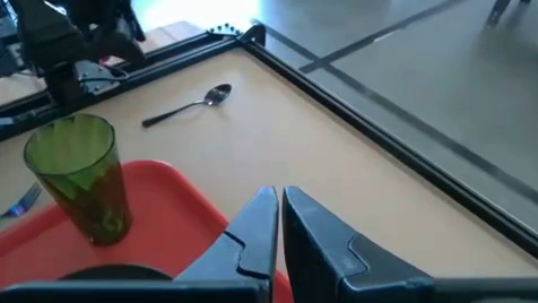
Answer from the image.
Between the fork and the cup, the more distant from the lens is the fork.
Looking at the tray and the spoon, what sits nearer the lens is the tray.
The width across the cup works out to 8.4 cm.
